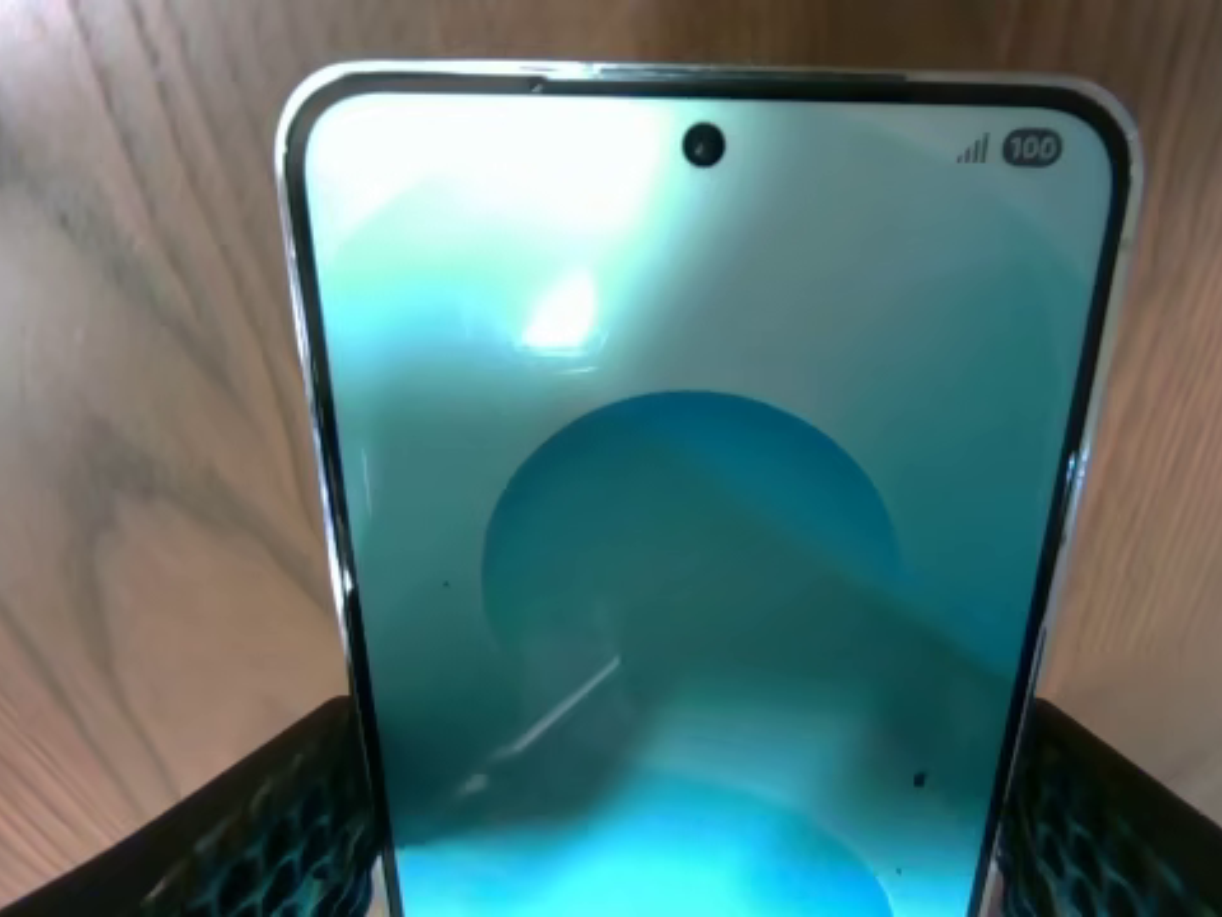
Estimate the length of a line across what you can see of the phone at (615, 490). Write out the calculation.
Real span ≈ 7.1 cm
Edge pixels: (322, 490), (1078, 490)
Apparent span = 1078 - 322 = 756 px
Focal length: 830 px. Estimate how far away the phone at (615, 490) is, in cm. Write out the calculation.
Depth = focal length * real span / apparent span = 830 * 7.1 / 756 = 7.8 cm
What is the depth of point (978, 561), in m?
0.079
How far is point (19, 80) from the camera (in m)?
0.151
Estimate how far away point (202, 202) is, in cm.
17.1
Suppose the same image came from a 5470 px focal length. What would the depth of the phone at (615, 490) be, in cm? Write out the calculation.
Depth = focal length * real span / apparent span = 5470 * 7.1 / 756 = 51.4 cm
